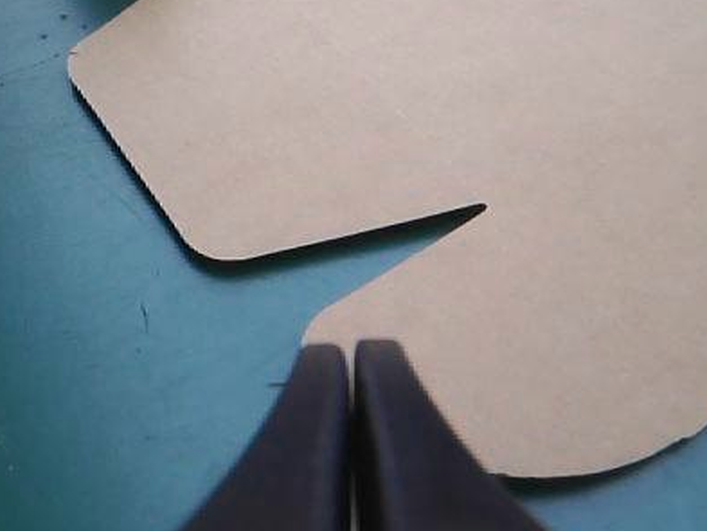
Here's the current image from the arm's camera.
Does the camera see the surface at (628, 522) from a shorter distance than the surface at (281, 162)? Write 1 for yes and 0 for no. 1
Compute the depth of the surface at (429, 357) in camera coordinates. Report lengths in cm. Just the number. 29.5
How far is the surface at (44, 245) from where the picture was taken (cm)? Just the number. 30.5
How far is the surface at (357, 456) from me, looking through this camera (cm)? Just the number. 10.4
At what distance from the camera does the surface at (664, 375) appear (cm)? Just the number. 29.8
In three-dimensional space, how far apart are the surface at (44, 245) and the surface at (664, 375) (cm)? Just the number. 21.2
